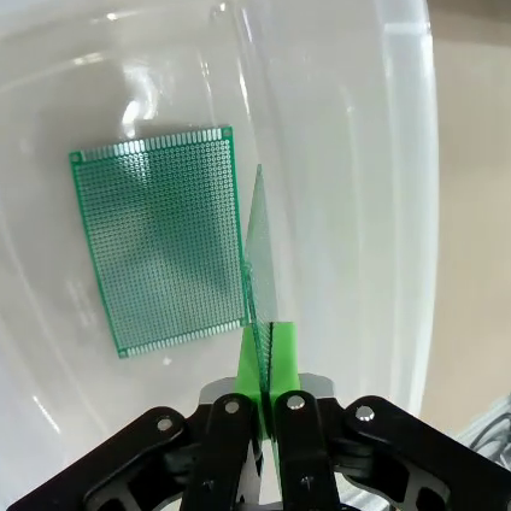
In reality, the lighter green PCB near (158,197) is 8.1 cm wide.
